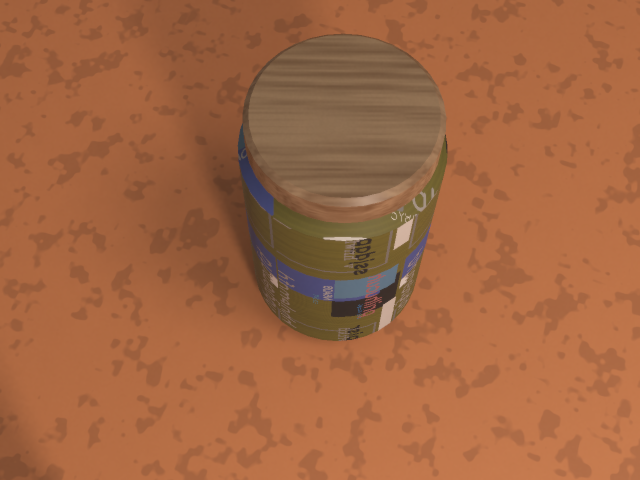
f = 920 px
The vector from the jar near (340, 181) to the surface at (322, 231) has a length of 21 mm.
Looking through the camera, the surface at (79, 264) is about 400 mm away.
Seen from the camera, the jar near (340, 181) lies at a depth of 277 mm.
The estimated depth of the surface at (408, 263) from the camera is 333 mm.
In camera coordinates, the surface at (277, 65) has a depth of 295 mm.
The z-distance from the camera to the surface at (295, 60) is 296 mm.
The surface at (276, 119) is at a depth of 286 mm.
